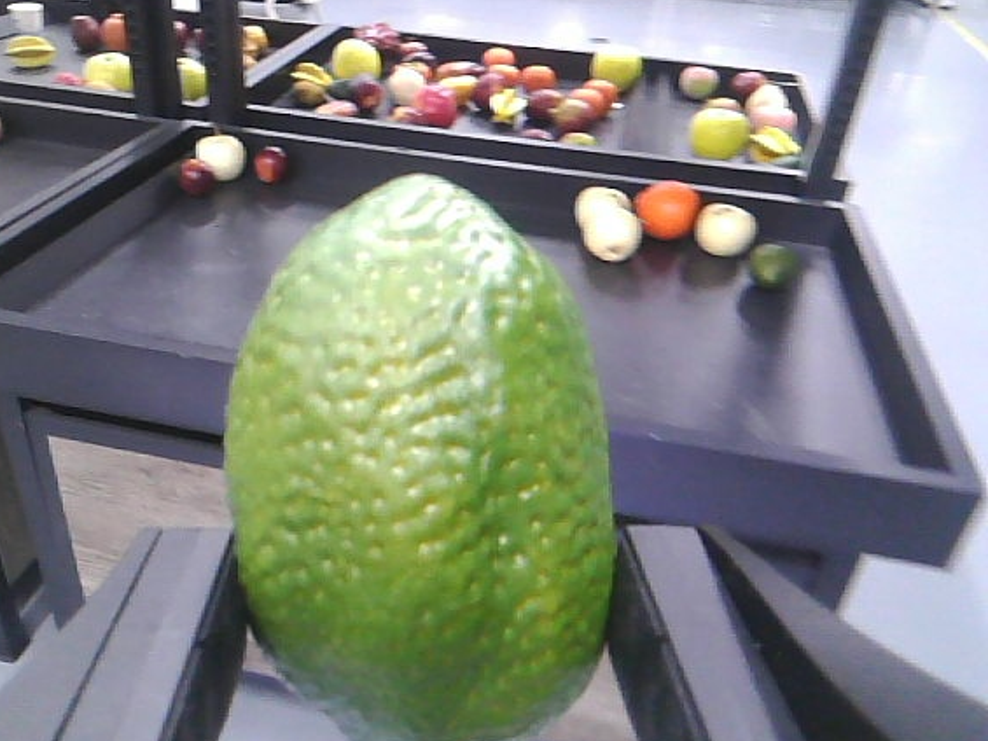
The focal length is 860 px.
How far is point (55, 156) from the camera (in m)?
1.608
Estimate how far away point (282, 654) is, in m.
0.118
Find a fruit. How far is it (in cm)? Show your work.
Pixel: (667, 207)
Edges: (661, 182), (678, 236)
Apparent span = sqrt((678 - 661)^2 + (236 - 182)^2) = 57 px
Physical span ≈ 9.0 cm
Depth = focal length * physical span / apparent span = 860 * 9.0 / 57 = 135.8 cm
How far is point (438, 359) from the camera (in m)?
0.107
